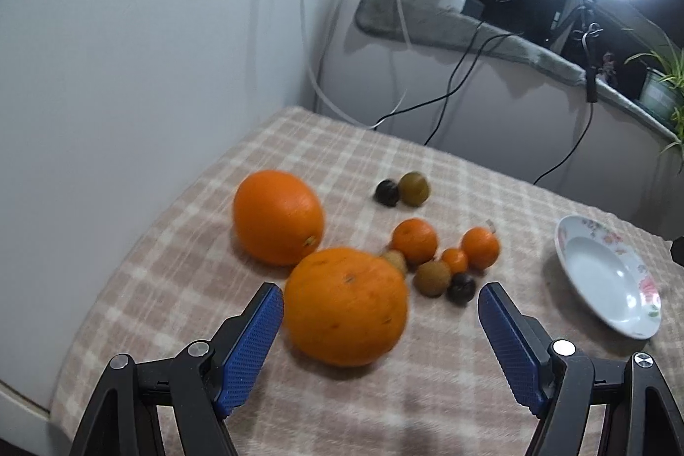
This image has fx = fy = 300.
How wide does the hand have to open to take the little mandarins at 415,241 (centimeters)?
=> About 4.0 centimeters.
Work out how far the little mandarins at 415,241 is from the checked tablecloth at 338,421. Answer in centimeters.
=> About 14.6 centimeters.
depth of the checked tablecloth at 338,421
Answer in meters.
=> About 0.140 meters.
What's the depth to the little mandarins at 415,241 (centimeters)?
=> About 23.9 centimeters.
